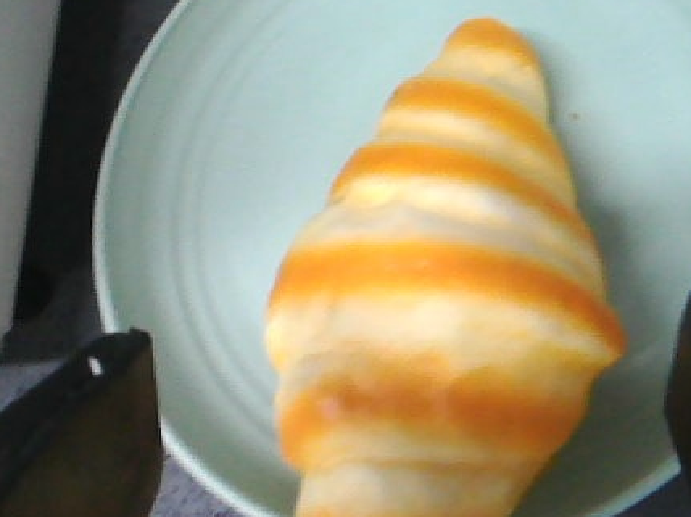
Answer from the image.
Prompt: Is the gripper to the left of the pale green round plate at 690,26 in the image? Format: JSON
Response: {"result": true}

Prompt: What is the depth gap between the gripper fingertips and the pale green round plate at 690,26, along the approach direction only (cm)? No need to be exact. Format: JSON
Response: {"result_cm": 13}

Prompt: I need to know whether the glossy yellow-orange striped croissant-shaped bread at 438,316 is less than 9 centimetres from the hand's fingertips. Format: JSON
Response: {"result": true}

